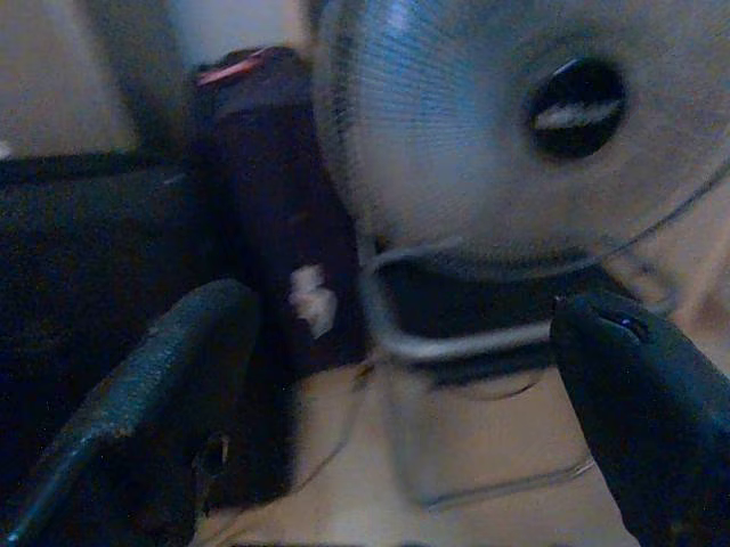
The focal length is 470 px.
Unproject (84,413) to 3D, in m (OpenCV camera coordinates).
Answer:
(-0.037, 0.018, 0.060)

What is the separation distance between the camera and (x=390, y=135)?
0.469 metres

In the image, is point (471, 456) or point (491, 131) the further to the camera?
point (471, 456)

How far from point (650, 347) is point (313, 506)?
0.849 meters

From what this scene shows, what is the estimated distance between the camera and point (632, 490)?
7.5 cm

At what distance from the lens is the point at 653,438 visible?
2.71 inches

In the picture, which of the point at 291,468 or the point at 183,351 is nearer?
the point at 183,351

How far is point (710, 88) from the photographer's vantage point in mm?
409

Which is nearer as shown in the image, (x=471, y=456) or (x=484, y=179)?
(x=484, y=179)

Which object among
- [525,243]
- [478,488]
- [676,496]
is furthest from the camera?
[478,488]

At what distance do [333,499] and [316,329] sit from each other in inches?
11.74

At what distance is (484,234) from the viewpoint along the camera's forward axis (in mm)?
530

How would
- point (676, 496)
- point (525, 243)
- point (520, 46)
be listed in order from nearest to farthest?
point (676, 496) < point (520, 46) < point (525, 243)

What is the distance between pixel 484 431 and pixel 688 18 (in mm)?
699

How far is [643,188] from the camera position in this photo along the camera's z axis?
1.537ft

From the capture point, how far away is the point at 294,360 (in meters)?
0.889

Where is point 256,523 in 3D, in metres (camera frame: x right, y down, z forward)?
(-0.195, 0.436, 0.801)

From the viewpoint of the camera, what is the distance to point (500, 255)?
561 mm

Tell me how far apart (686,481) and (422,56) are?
0.415 m

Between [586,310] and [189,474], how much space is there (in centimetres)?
7.4

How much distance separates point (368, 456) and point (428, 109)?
64.2 centimetres

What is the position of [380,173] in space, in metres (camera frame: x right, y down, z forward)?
(0.013, -0.108, 0.508)

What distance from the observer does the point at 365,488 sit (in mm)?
819
